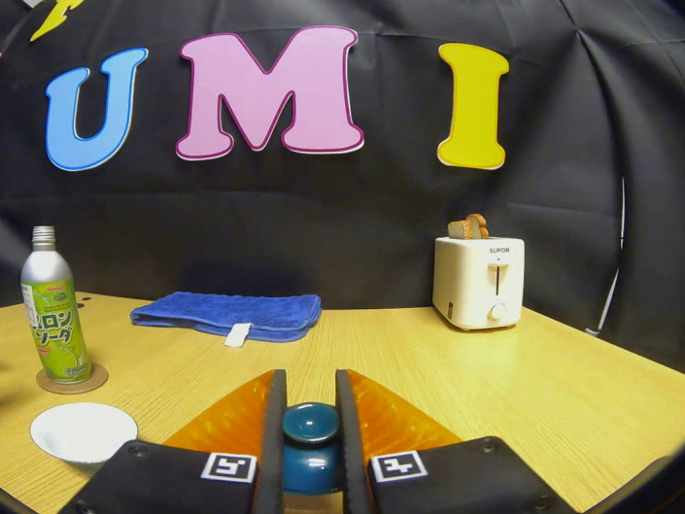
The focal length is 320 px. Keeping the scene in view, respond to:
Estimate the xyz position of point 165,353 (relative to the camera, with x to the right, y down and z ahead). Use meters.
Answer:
(-0.260, 0.170, 0.398)

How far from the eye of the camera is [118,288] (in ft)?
2.135

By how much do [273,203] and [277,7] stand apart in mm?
509

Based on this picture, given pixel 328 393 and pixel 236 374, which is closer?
pixel 328 393

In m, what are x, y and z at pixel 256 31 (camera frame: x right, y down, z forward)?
(-0.165, -0.531, 0.473)

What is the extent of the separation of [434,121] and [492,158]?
0.152 m

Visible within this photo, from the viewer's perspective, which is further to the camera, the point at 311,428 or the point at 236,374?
the point at 236,374

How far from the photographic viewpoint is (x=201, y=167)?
0.566m

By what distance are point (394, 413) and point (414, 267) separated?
585 mm

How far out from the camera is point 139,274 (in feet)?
2.100

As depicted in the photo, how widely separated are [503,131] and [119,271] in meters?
0.970

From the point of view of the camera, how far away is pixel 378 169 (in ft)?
1.946

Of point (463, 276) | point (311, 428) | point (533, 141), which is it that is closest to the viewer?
point (311, 428)

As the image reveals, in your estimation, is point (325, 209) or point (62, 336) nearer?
point (62, 336)

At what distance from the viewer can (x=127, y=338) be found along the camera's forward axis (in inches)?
16.96

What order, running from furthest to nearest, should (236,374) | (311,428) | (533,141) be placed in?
1. (533,141)
2. (236,374)
3. (311,428)

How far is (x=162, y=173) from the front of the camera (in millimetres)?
560

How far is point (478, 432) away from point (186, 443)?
0.252 m

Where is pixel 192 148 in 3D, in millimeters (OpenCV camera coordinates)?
(-299, -249, 546)

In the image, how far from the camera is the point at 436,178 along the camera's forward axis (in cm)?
60.5

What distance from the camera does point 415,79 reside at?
0.525 metres

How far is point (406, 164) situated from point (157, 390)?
1.957 ft

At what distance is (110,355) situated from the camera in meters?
0.349
